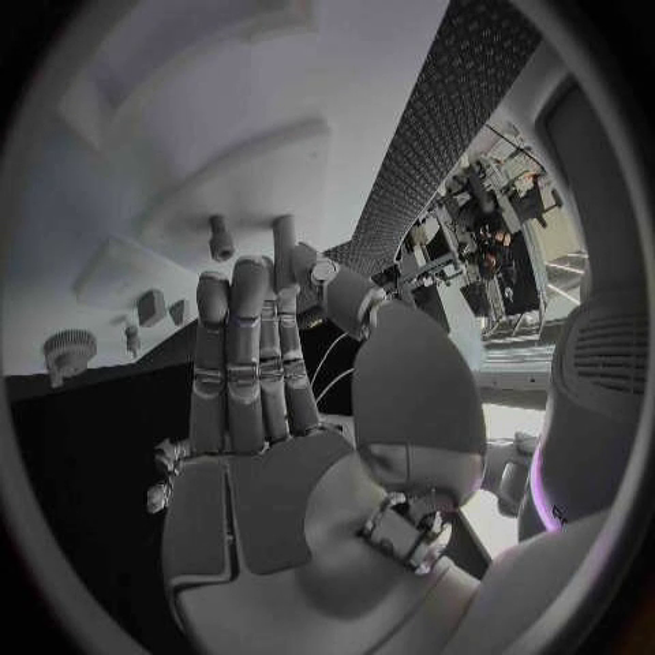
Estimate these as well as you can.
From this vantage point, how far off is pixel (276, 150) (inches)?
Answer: 2.9 inches
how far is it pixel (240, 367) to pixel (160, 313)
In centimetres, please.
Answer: 9.3 centimetres
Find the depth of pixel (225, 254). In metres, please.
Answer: 0.093 metres
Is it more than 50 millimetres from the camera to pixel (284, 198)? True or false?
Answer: true
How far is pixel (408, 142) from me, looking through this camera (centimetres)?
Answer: 11.3 centimetres
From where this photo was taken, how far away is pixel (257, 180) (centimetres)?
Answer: 8.7 centimetres
